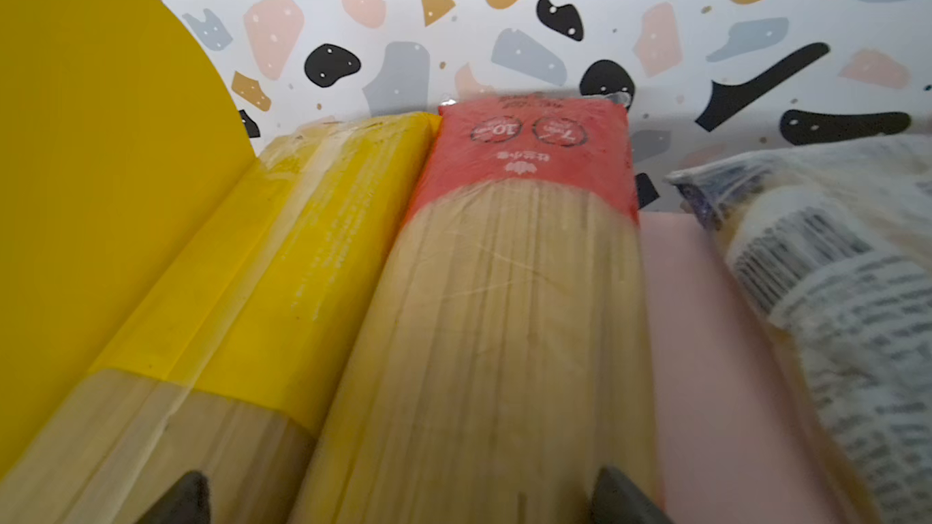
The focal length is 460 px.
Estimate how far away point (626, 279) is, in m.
0.133
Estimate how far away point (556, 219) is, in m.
0.145
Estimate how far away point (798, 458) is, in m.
0.115
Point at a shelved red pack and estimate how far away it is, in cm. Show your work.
Position in the image: (500, 356)
Opposite edges: (356, 340), (655, 447)
Size in the image = √((655 − 356)² + (447 − 340)²) = 318 px
Physical size ≈ 7.7 cm
Distance from the camera = focal length × physical size ÷ size in the image = 460 × 7.7 ÷ 318 = 11.1 cm
